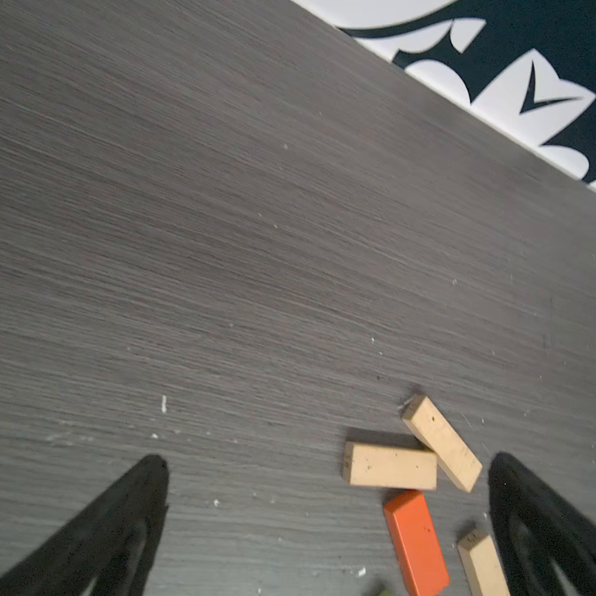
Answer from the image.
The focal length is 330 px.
The planar move that aligns the end effector with the tan block at x=476, y=547 is 4.9 inches right and 8.1 inches down.
The planar move that aligns the end effector with the orange block at x=406, y=510 is 2.6 inches right and 6.5 inches down.
The distance from the camera to the orange block at x=406, y=510 is 9.8 inches.
The tan block at x=476, y=547 sits 10.4 inches from the camera.
